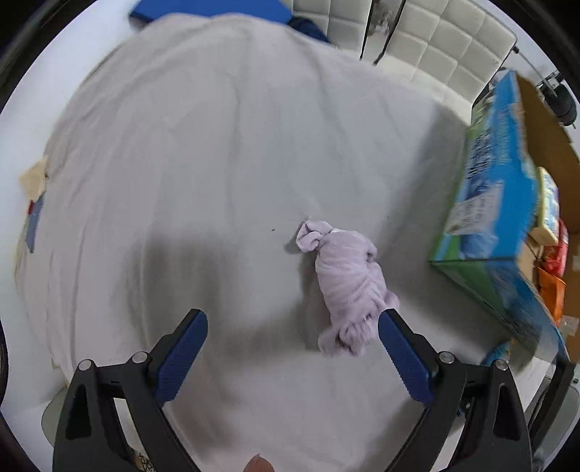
farther of the white bedsheet located at (203, 152) and the lilac crumpled cloth located at (348, 287): the white bedsheet
the surface at (193, 195) depth value: 7.2 inches
the surface at (422, 137) observed depth: 7.4 inches
the surface at (150, 168) depth: 7.3 inches
camera-to-surface at (333, 231) distance: 6.8 inches
